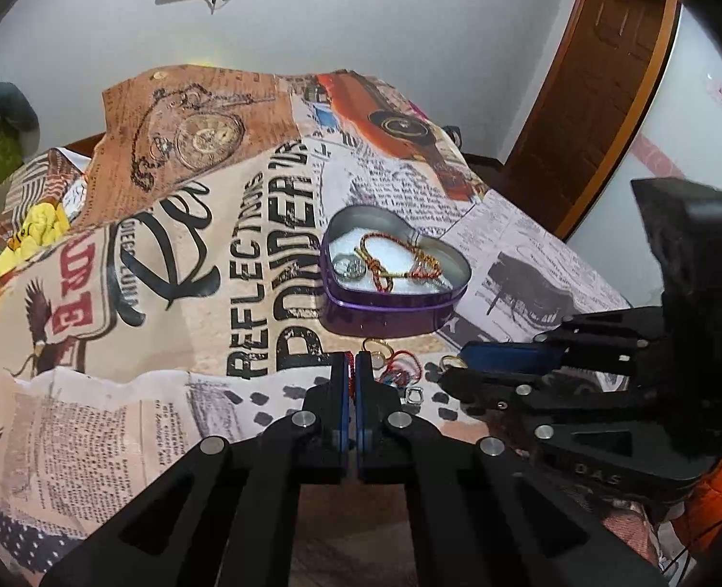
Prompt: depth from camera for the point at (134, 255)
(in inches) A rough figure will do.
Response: The point at (134, 255) sits about 7 inches away.

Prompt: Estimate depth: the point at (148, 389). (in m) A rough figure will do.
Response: 0.12 metres, roughly.

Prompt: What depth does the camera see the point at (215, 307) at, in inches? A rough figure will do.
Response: 7 inches or so.

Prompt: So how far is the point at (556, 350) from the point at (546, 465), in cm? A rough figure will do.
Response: 8 centimetres or so.

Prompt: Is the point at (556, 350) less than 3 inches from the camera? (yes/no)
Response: no

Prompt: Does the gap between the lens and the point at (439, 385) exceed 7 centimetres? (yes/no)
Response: yes

